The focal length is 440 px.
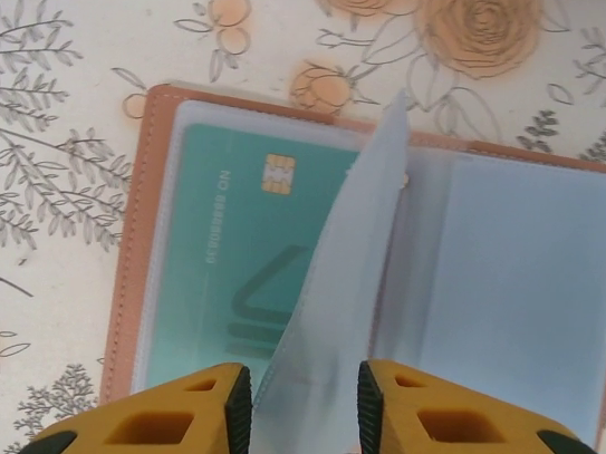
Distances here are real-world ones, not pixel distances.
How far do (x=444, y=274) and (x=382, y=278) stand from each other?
0.020 m

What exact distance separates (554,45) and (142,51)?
13.2 cm

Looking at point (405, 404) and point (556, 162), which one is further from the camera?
point (556, 162)

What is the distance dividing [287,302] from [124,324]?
0.053 meters

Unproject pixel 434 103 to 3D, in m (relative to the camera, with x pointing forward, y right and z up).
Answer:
(0.140, 0.042, 0.040)

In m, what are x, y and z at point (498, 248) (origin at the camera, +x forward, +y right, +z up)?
(0.139, 0.062, -0.007)

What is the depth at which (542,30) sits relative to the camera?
140 millimetres

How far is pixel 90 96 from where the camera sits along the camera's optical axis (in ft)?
0.453

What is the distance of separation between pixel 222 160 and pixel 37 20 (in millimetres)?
76

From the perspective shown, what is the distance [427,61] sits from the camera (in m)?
0.140

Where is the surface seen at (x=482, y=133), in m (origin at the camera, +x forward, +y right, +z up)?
(0.141, 0.058, 0.030)

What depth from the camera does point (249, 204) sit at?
128 millimetres

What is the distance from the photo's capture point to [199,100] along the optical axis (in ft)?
0.446

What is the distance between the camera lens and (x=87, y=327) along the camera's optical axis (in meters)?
0.140

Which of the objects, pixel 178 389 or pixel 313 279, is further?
pixel 313 279

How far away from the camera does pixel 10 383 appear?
0.141 m

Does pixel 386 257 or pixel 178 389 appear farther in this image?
pixel 386 257

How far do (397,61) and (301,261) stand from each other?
0.231 feet

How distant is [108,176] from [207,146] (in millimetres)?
37

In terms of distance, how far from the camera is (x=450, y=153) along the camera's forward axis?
0.457ft

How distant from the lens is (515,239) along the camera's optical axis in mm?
139
